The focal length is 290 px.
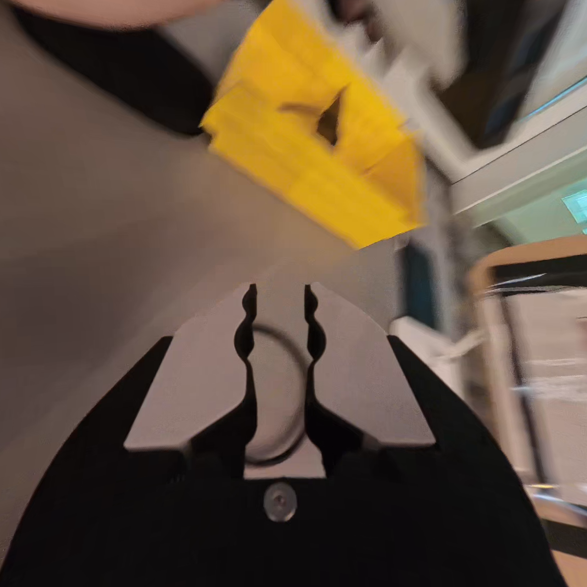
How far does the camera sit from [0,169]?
218 millimetres

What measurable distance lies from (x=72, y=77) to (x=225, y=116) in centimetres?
14.6

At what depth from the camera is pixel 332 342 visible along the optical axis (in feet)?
0.303

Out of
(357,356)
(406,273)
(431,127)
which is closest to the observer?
(357,356)

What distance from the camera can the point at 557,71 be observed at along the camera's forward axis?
242.2cm

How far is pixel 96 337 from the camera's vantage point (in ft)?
0.722

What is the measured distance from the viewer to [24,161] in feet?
0.751

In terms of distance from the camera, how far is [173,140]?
1.060ft

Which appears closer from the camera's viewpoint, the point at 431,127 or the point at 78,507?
the point at 78,507

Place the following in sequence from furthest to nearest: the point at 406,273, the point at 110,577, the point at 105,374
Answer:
the point at 406,273, the point at 105,374, the point at 110,577

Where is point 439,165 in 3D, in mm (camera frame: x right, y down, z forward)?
(1546, -1354, 3150)

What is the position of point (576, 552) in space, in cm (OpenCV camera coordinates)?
(23.1, 21.2, 23.4)

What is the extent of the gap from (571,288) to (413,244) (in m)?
0.287

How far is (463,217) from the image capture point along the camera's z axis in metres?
3.143

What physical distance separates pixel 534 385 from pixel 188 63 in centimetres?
53.0

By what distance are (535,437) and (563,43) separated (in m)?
3.346

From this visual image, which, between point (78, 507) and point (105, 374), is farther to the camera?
point (105, 374)

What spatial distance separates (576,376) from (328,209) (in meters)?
0.324

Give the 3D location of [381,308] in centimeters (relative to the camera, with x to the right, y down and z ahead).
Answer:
(13.7, 2.5, 45.6)

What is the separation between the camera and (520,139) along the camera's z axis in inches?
111.92

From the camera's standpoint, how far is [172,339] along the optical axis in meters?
0.093

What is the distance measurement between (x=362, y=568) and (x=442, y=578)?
0.011m
